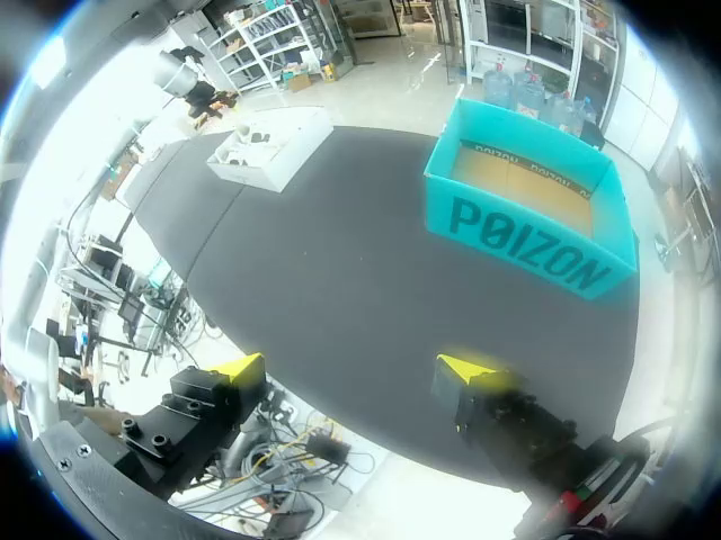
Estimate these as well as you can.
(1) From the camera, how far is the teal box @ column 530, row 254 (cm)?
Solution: 32.5
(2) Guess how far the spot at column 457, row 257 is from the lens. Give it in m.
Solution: 0.419
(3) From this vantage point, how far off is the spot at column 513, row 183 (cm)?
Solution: 42.9
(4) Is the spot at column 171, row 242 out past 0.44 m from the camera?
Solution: yes
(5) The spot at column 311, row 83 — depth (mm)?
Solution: 2655
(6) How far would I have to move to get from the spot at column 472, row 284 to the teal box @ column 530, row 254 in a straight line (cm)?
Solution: 12.2
